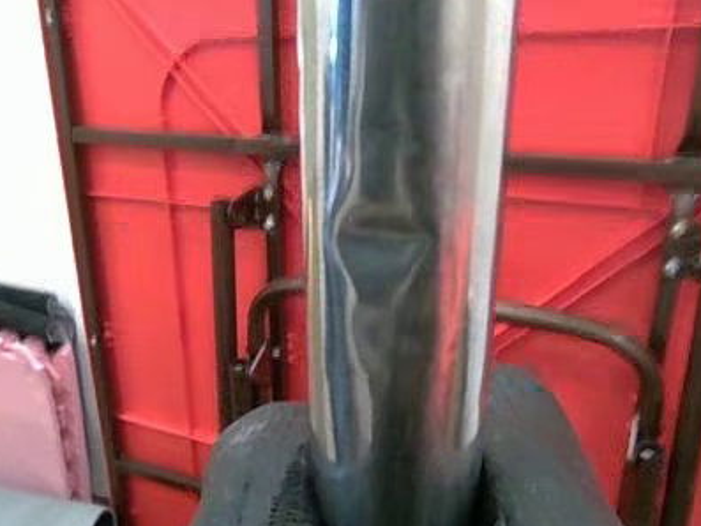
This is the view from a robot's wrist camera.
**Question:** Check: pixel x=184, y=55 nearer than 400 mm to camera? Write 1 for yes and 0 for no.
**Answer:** 0

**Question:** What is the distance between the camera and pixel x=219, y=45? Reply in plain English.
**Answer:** About 676 mm from the camera.

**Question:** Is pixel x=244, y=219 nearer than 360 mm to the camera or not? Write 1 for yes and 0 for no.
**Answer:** 0

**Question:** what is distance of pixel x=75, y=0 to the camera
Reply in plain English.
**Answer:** 723 mm or so.

